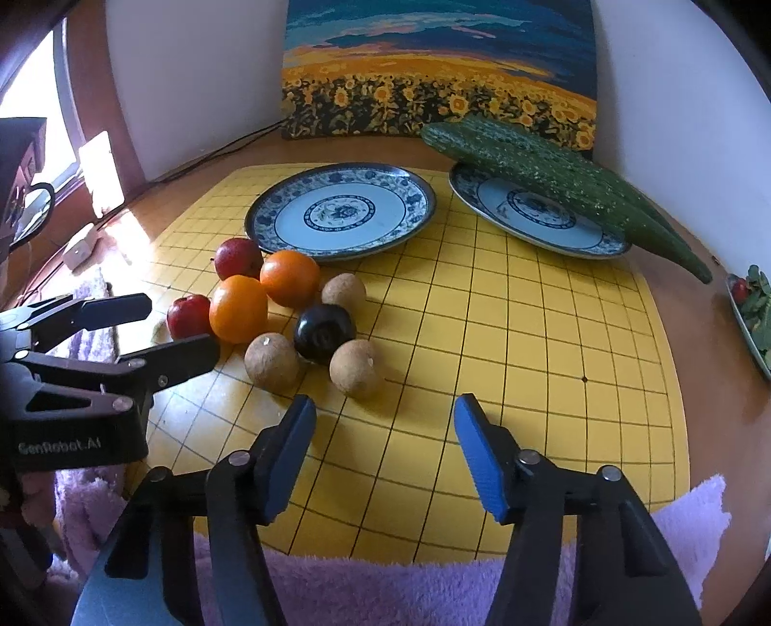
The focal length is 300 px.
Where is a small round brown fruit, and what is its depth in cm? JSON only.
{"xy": [271, 361], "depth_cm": 11.7}
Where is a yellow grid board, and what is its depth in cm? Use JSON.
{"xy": [558, 344], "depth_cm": 14.4}
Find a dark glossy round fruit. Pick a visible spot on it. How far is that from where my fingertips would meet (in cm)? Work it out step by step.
Where the fingertips would meet: at (389, 404), depth ≈ 12.9 cm
Dark glossy round fruit: at (325, 327), depth ≈ 12.4 cm
Ahead = object depth - fingertip depth = 12.4 - 12.9 = -0.5 cm
Right of the fingertips ≈ -2.7 cm
Down from the fingertips ≈ -3.5 cm
Distance = √(ahead² + right² + down²) = √((-0.5)² + (-2.7)² + (-3.5)²) = 4.4 cm
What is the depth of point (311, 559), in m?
0.080
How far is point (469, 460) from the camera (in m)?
0.092
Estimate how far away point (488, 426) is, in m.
0.088
